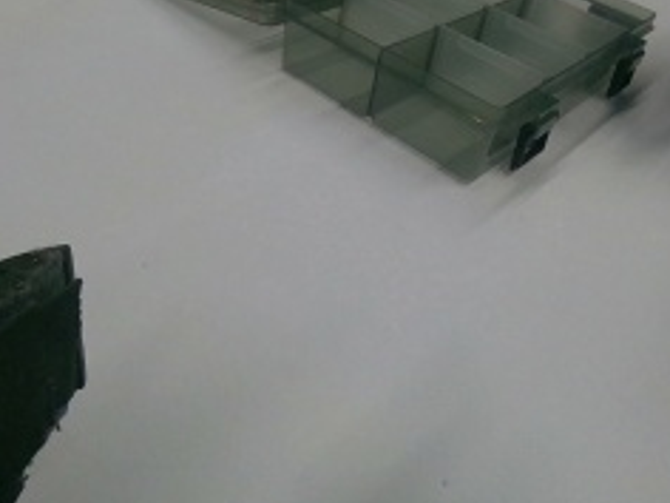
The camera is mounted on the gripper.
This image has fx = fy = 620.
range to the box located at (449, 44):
309mm
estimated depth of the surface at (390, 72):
286mm
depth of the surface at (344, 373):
208mm
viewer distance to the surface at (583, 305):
248mm
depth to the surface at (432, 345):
222mm
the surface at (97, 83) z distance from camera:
303mm
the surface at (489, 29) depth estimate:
344mm
